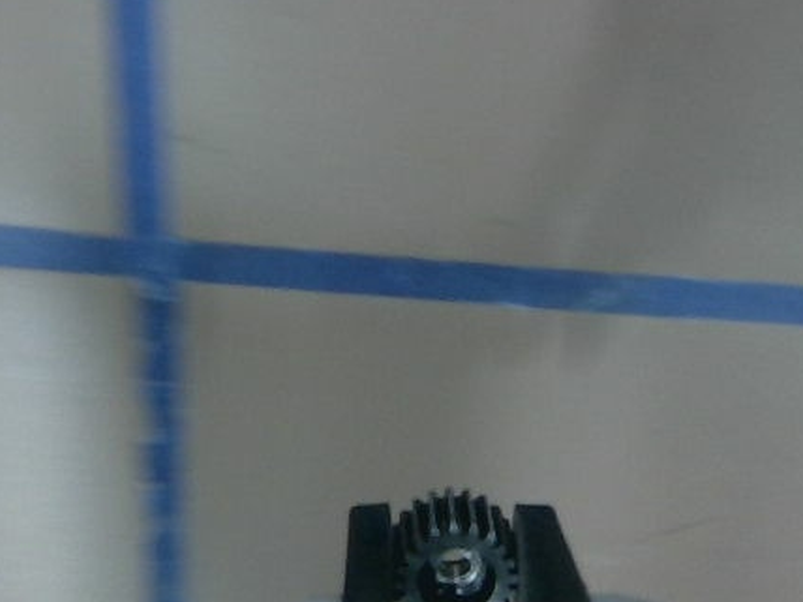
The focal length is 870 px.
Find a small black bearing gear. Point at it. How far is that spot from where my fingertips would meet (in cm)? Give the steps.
Where the fingertips would meet: at (451, 559), depth ≈ 16.0 cm
Small black bearing gear: at (456, 544), depth ≈ 14.2 cm
Ahead = object depth − fingertip depth = 14.2 − 16.0 = -1.8 cm
Right of the fingertips ≈ -0.1 cm
Down from the fingertips ≈ -0.9 cm
Distance = √(ahead² + right² + down²) = √((-1.8)² + (-0.1)² + (-0.9)²) = 2.0 cm
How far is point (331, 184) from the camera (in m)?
0.196
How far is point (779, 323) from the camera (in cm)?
20.9
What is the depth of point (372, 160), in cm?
19.4
